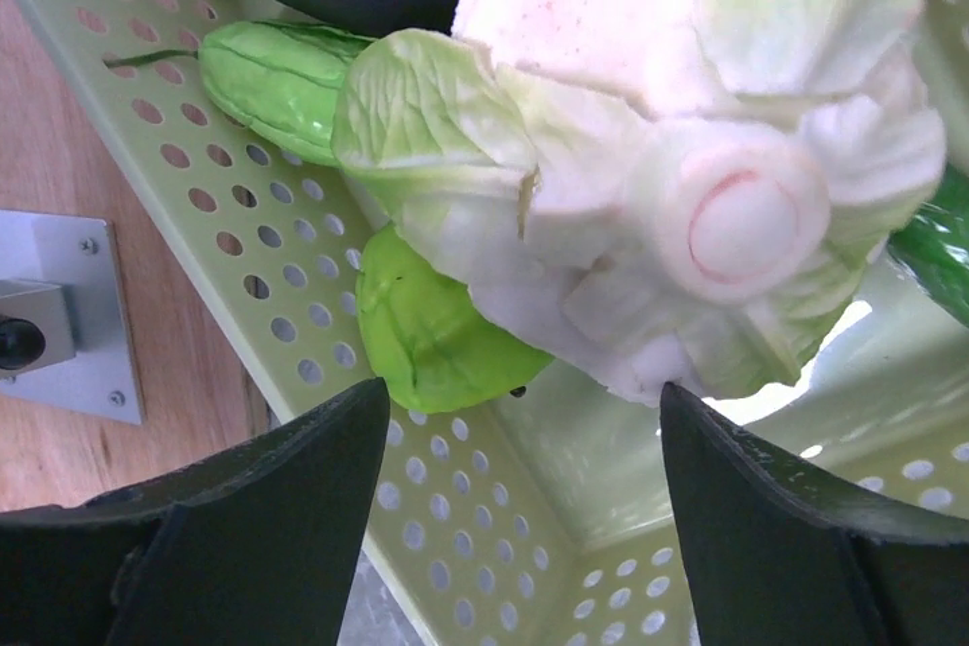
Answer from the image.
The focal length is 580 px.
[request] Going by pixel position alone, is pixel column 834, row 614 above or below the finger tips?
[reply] below
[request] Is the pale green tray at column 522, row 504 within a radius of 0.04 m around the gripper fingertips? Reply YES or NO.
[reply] NO
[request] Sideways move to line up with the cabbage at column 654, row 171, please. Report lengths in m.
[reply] 0.025 right
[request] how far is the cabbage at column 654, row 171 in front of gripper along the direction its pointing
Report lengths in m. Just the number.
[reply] 0.006
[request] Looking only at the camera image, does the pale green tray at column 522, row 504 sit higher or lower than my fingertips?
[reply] lower
